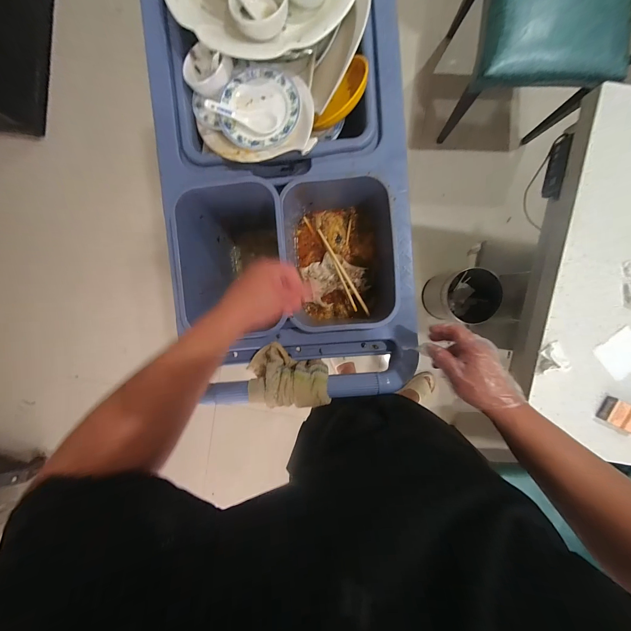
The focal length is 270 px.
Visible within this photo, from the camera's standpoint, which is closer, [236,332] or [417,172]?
[236,332]

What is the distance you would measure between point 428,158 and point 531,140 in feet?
1.438

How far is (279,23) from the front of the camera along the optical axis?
46.8 centimetres

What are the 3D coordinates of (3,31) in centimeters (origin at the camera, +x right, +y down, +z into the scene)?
(-129.8, -118.1, 113.9)

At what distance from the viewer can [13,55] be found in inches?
46.99

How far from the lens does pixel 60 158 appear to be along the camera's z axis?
143.9 centimetres

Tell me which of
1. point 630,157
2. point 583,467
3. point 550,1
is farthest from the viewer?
point 550,1

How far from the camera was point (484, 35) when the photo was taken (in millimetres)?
893

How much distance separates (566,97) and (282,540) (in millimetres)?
1730

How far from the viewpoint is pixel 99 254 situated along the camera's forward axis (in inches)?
64.16

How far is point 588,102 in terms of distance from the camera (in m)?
0.598

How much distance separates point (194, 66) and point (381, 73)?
0.344 metres

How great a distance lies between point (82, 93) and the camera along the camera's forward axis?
4.450 ft

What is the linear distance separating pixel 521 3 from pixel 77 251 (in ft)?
7.387

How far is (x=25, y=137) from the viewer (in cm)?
139.7

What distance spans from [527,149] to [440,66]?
551mm

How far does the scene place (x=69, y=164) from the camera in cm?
146.6

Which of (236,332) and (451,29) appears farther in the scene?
(451,29)

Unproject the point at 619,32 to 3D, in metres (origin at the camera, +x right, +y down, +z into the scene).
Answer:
(0.893, -0.829, 0.803)

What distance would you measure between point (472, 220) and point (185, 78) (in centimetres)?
144.1

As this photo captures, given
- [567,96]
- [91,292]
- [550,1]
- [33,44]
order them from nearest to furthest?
[550,1]
[567,96]
[33,44]
[91,292]

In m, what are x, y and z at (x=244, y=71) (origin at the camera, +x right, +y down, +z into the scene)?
(-0.129, -0.441, 0.494)

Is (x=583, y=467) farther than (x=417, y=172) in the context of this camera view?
No
